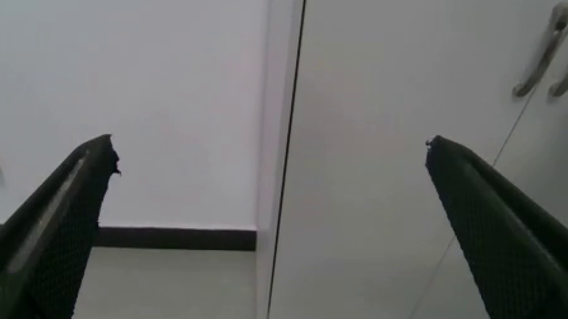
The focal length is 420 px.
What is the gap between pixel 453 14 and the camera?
1.216 ft

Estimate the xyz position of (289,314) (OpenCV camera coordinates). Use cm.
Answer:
(0.6, 25.0, 67.1)

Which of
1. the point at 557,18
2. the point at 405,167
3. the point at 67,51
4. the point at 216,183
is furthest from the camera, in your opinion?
the point at 216,183

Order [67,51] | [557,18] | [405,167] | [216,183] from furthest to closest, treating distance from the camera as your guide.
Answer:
[216,183]
[67,51]
[405,167]
[557,18]

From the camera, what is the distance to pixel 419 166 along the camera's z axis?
477 millimetres

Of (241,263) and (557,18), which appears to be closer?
(557,18)

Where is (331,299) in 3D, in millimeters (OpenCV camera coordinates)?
(70, 216, 650)

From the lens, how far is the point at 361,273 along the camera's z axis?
0.610 metres

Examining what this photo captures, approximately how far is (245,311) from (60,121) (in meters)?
0.510

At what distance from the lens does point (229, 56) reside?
651 millimetres

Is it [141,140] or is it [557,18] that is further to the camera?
[141,140]

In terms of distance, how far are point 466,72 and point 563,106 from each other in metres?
0.119

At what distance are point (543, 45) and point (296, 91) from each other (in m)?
0.221

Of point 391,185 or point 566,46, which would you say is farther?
point 391,185

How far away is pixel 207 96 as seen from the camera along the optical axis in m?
0.689

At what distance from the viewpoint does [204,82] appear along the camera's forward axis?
674 mm

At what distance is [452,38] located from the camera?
0.385 m

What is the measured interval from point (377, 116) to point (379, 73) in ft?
0.158

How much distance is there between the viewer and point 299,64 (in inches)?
14.92

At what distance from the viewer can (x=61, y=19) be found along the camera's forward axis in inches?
23.20

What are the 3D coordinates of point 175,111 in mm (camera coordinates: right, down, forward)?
(-188, -82, 701)

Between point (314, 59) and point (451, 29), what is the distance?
120 mm

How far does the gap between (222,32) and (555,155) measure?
456mm
